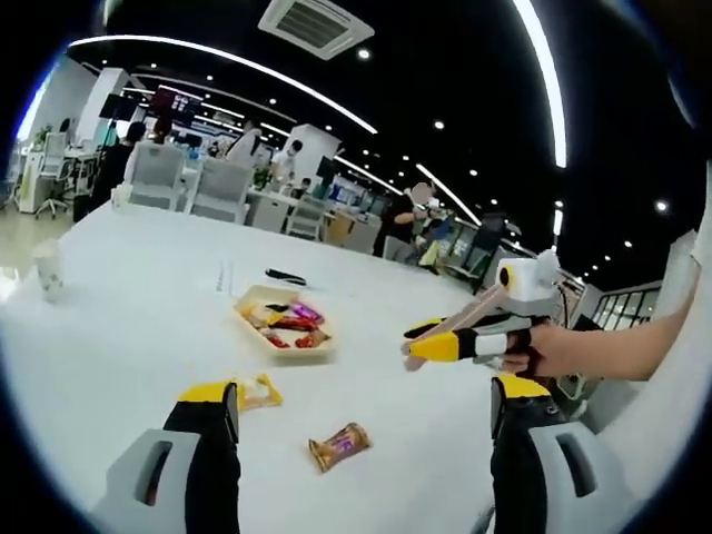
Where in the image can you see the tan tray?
[317, 347]

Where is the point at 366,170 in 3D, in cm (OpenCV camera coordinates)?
(13.5, -237.7, 514.5)

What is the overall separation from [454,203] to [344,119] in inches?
125.35

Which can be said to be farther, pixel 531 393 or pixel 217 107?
pixel 217 107

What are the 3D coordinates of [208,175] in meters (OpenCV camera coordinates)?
(-1.088, -0.698, 1.327)

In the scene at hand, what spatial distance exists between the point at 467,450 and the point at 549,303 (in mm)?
265

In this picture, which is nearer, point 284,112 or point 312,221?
point 312,221

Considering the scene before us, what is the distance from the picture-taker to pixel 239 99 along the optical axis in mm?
3765

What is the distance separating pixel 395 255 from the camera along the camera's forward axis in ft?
5.651

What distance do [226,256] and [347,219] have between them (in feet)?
13.636

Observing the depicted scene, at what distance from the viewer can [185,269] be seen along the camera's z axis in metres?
0.420

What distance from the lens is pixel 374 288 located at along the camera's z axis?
89.0 centimetres

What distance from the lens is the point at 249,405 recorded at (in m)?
0.228

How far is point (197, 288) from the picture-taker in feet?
1.279

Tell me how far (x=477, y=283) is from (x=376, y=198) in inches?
148.78

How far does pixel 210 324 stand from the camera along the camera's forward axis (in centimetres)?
32.6

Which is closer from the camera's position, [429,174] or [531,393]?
[531,393]

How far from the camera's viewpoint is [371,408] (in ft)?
1.022
